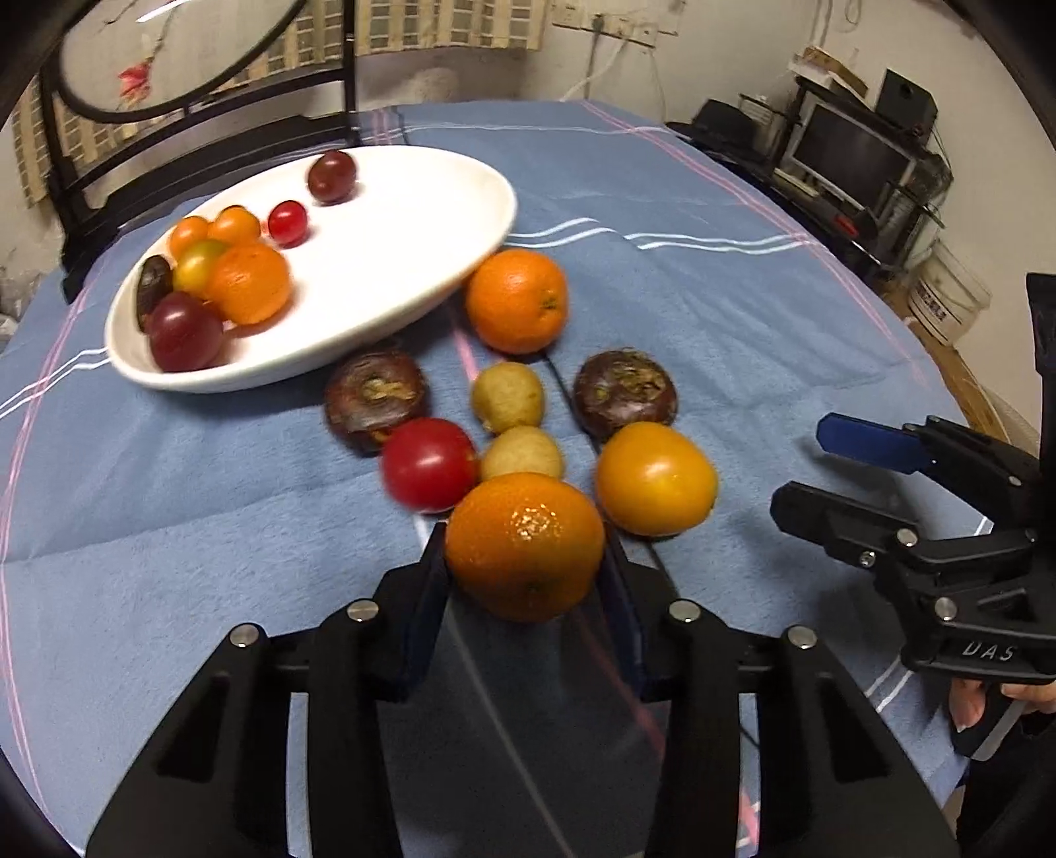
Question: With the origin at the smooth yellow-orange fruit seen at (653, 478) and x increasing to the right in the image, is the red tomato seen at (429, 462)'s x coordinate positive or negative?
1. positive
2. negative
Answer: 2

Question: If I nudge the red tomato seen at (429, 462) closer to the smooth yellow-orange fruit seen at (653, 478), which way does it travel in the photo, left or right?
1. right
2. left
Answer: 1

